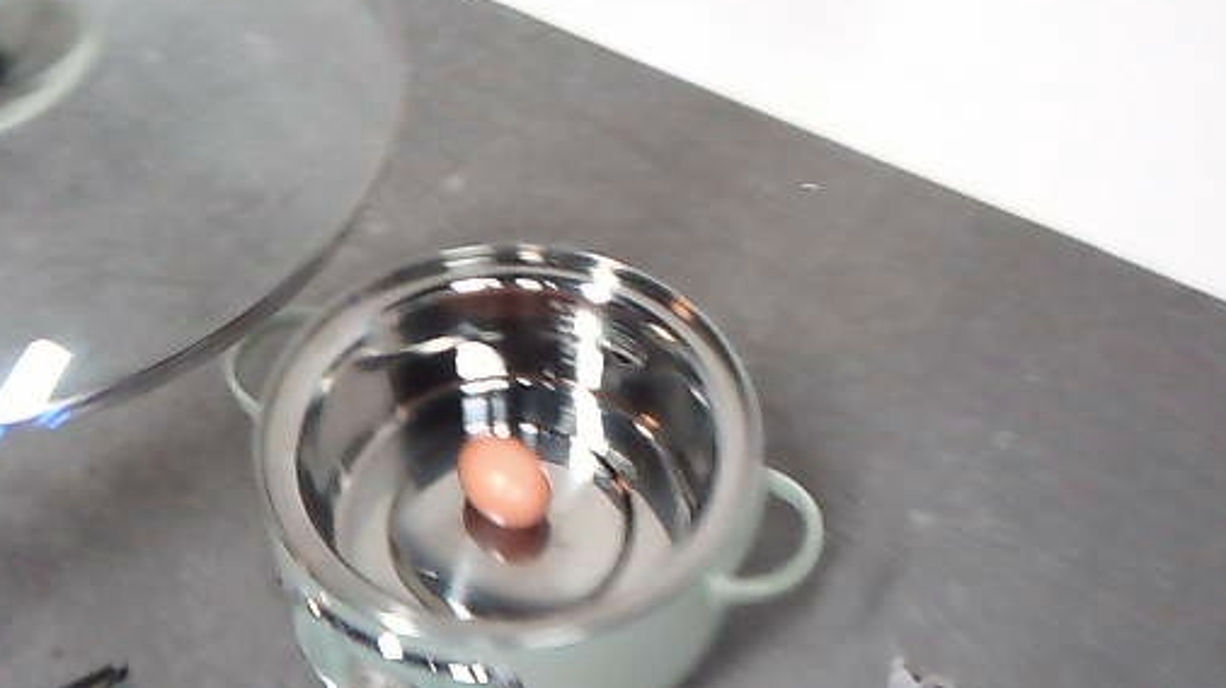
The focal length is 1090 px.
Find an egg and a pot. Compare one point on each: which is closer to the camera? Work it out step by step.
Egg: at (502, 476), depth ≈ 54.7 cm
Pot: at (471, 633), depth ≈ 45.7 cm
Depths: 45.7 < 54.7
Closer to the camera: pot
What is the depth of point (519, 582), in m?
0.582
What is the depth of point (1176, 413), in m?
0.679
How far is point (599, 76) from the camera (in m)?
0.868
